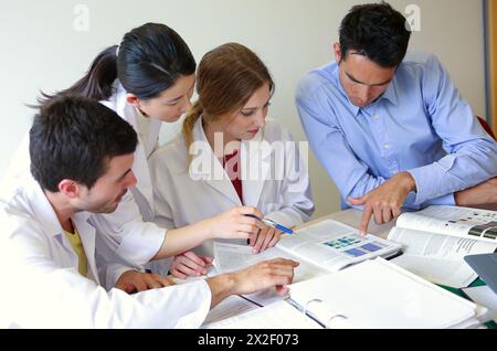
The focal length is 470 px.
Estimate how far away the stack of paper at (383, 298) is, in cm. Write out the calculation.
Endpoints: (293, 303), (474, 303)
Actual size: about 35.3 cm
Size in pixels = 474 - 293 = 181 px
Depth = focal length * actual size / size in pixels = 470 * 35.3 / 181 = 91.7 cm
